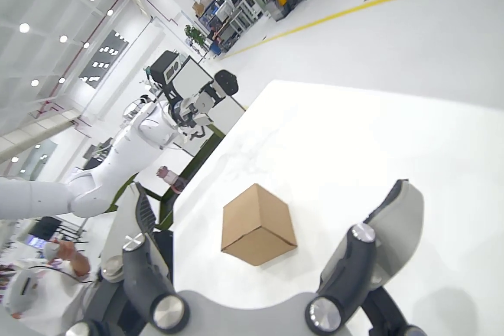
Operator: Would the cardboard at (x=257, y=232) make it through a 7cm-wide passage? Answer yes or no.
Robot: No
Operator: What's the camera's distance to the cardboard at (x=257, y=232)? Tell me briefly.
Robot: Close to 27.2cm.
